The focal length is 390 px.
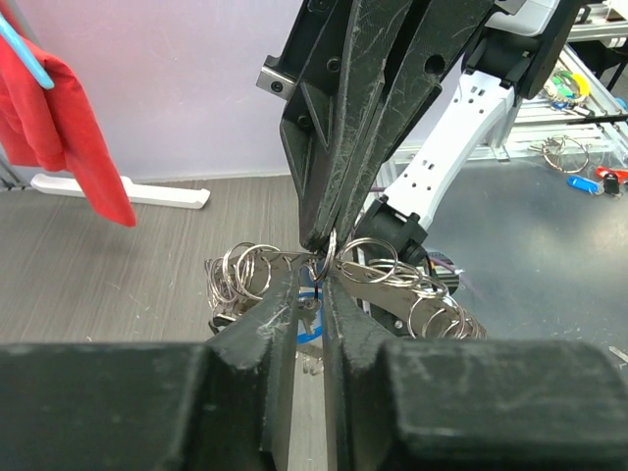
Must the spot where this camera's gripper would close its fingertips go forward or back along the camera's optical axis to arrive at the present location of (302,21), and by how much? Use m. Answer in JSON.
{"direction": "forward", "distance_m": 0.022}

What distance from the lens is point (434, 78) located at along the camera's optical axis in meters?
0.142

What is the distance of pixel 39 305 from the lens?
0.597 m

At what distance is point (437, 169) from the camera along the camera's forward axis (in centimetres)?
46.1

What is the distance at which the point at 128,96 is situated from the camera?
26.79 inches

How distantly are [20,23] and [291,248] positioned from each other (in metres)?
0.476

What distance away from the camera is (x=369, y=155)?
0.140m

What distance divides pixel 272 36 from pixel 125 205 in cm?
34.4

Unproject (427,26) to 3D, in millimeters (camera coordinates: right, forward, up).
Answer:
(40, 136, 75)

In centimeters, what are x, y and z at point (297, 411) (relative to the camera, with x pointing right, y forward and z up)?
(-2.0, 47.8, -21.8)

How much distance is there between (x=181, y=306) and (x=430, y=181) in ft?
1.315

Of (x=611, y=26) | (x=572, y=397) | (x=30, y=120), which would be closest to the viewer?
(x=572, y=397)

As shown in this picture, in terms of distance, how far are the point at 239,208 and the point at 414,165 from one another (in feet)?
1.143

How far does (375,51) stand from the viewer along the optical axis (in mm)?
135

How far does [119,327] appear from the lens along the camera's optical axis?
56.7 cm

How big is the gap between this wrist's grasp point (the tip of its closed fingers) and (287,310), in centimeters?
4.3

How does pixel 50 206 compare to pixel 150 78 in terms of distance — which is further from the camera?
pixel 50 206

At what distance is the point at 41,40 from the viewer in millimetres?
599

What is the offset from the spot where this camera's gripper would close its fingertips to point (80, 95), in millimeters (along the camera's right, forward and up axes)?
(-240, 245, 164)

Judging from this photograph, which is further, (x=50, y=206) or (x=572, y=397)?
(x=50, y=206)

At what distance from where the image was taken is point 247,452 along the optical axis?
0.065 m

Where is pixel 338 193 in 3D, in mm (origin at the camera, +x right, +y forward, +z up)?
(9, 138, 15)

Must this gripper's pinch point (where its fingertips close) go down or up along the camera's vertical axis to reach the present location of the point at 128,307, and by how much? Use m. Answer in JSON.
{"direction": "down", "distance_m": 0.091}

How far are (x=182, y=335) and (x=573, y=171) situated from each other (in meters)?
0.732

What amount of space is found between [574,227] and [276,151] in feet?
1.801

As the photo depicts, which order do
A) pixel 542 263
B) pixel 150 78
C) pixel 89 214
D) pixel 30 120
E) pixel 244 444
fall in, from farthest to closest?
pixel 89 214
pixel 150 78
pixel 542 263
pixel 30 120
pixel 244 444

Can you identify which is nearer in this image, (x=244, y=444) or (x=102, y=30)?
(x=244, y=444)
